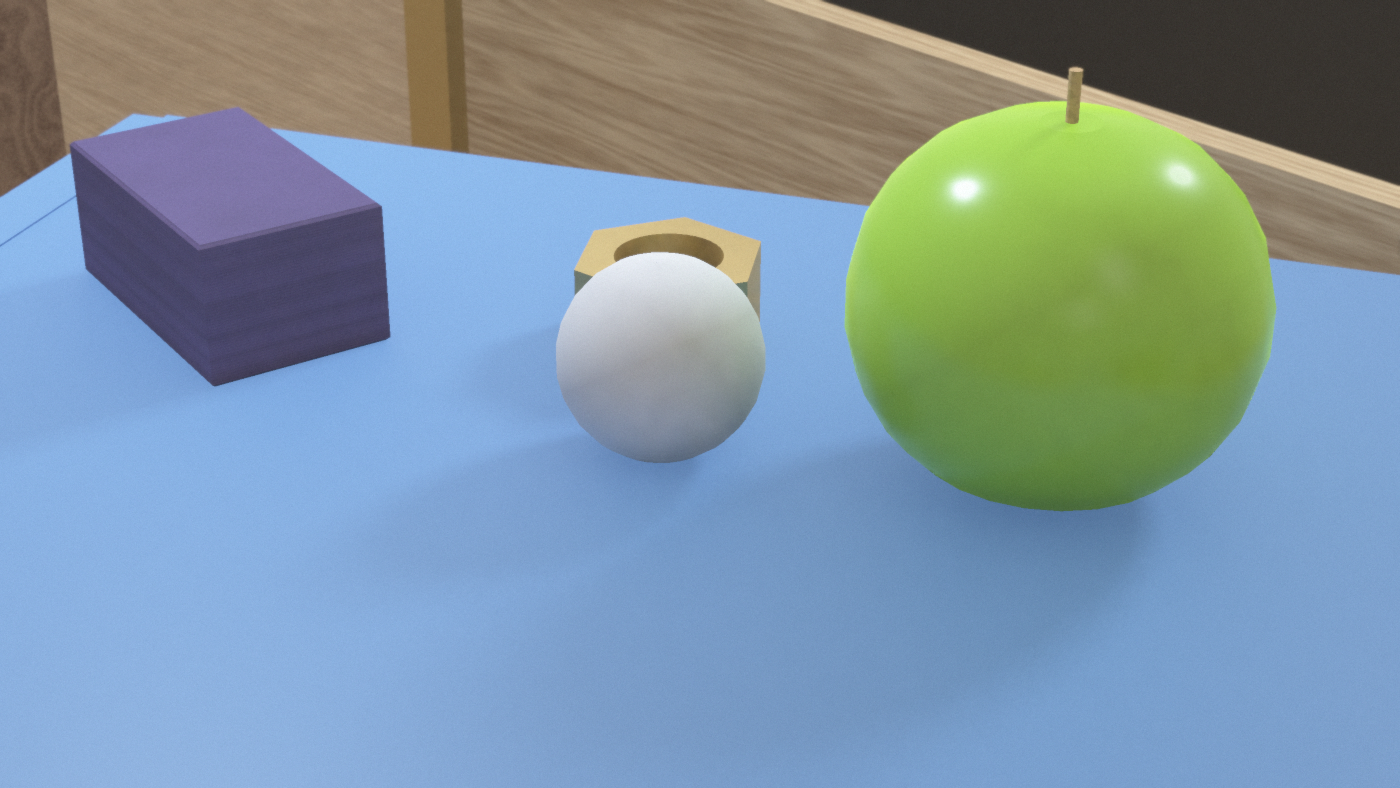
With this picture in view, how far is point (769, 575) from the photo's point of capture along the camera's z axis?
1.432ft

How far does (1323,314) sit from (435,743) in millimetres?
253

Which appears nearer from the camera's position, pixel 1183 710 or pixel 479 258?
pixel 1183 710

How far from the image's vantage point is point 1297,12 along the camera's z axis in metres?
1.517

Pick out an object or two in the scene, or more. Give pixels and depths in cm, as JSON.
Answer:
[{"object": "box", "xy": [232, 243], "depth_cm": 49.3}]

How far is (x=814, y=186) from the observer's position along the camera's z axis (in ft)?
3.827

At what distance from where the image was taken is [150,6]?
5171mm

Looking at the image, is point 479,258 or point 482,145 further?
point 482,145

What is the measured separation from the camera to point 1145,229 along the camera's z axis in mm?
416

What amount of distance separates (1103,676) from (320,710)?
0.136 meters

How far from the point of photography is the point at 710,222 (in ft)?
1.925

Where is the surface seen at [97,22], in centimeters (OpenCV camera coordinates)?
(-131.4, -81.0, 507.1)

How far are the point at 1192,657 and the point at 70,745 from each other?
0.637ft

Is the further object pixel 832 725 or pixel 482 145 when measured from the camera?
pixel 482 145

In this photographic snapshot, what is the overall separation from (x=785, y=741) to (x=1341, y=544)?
0.415 ft

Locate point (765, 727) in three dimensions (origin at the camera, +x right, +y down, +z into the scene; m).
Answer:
(0.011, 0.056, 0.393)

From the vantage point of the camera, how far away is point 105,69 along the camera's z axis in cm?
479.8

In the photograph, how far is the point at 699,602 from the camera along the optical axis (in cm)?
42.8
